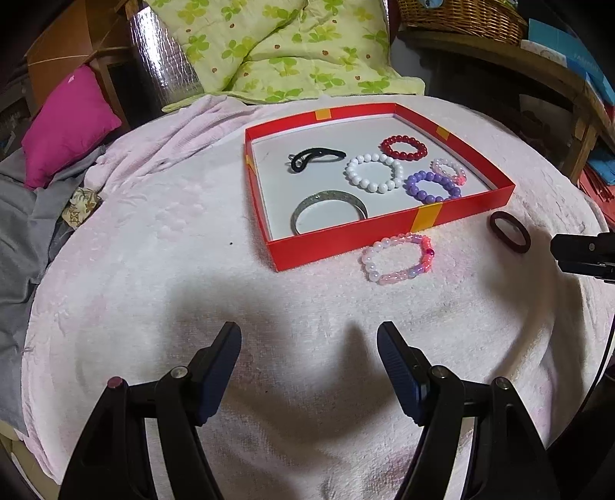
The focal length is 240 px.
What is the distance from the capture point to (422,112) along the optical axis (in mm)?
395

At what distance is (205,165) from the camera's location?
12.72 inches

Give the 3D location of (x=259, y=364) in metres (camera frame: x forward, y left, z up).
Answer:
(0.139, 0.031, -0.064)

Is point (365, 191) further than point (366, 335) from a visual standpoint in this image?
Yes

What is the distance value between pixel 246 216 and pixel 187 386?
189mm

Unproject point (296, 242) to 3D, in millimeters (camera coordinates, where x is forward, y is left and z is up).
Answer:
(158, 7, 14)

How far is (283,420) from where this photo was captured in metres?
0.116

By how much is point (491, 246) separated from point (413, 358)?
0.156 meters

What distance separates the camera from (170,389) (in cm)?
6.3

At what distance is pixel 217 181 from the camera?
282 mm

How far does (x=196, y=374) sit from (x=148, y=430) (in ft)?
0.382

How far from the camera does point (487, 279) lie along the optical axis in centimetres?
14.7

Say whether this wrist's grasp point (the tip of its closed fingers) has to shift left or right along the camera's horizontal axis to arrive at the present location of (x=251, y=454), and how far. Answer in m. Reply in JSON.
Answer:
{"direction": "left", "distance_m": 0.033}

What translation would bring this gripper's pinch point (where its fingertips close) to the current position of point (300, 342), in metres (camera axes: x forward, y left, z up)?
(0.015, 0.004, -0.016)

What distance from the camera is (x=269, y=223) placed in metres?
0.209

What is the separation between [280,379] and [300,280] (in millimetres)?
73

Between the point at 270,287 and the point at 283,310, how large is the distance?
0.073 feet

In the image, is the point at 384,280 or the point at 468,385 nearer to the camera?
the point at 468,385

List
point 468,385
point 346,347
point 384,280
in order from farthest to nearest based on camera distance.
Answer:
1. point 384,280
2. point 346,347
3. point 468,385

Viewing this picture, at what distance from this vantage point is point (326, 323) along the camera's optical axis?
151mm

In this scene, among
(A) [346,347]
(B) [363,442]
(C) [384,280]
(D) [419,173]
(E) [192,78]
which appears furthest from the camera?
(E) [192,78]

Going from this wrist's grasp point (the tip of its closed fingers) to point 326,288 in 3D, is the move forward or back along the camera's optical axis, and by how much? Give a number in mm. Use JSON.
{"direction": "forward", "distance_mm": 36}

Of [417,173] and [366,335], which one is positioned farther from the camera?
[417,173]

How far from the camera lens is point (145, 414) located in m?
0.058

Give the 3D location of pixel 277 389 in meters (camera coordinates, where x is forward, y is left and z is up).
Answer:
(0.129, 0.018, -0.076)

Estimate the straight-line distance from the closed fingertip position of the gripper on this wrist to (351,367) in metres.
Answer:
0.038

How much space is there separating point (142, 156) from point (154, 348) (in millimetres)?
464
